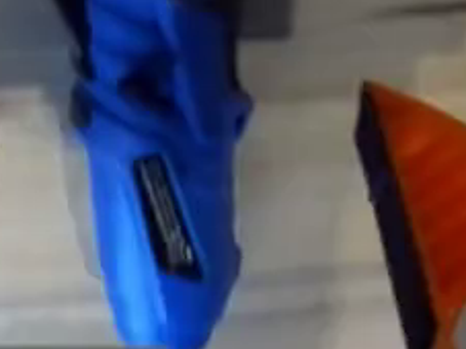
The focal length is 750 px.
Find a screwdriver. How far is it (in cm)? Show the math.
Location: (146, 107)
Endpoints: (70, 52), (236, 38)
Size in the image = √((236 - 70)² + (52 - 38)²) = 167 px
Physical size ≈ 4.8 cm
Distance = focal length · physical size / size in the image = 750 · 4.8 / 167 = 21.6 cm
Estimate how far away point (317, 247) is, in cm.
30.1
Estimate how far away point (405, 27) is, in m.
0.260
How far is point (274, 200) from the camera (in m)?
0.287
